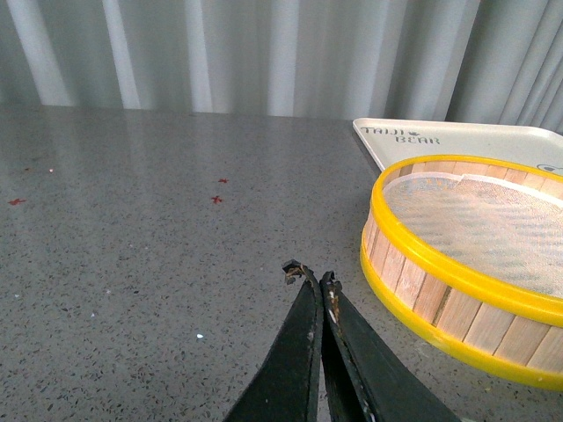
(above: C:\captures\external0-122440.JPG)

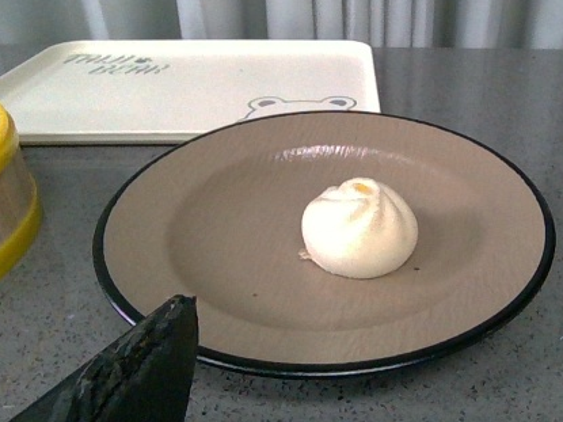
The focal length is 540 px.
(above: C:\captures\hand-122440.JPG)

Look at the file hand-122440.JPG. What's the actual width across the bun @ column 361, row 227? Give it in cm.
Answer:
5.8 centimetres
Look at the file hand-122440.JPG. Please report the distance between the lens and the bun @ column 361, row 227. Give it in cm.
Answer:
25.1 centimetres
